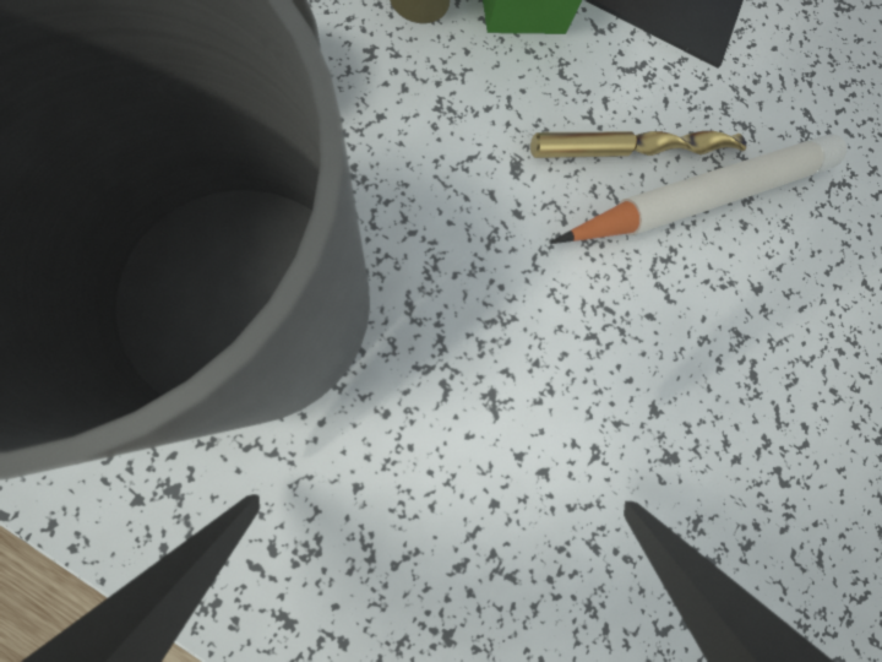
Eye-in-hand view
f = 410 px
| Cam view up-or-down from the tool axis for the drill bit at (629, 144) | up |
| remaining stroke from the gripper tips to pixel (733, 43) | 10.5 centimeters |
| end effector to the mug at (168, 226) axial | 3.3 centimeters |
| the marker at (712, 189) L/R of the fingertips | right |
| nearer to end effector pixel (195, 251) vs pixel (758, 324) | pixel (195, 251) |
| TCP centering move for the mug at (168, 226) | left: 9.5 centimeters / up: 8.3 centimeters |
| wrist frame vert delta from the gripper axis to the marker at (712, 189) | up: 9.8 centimeters |
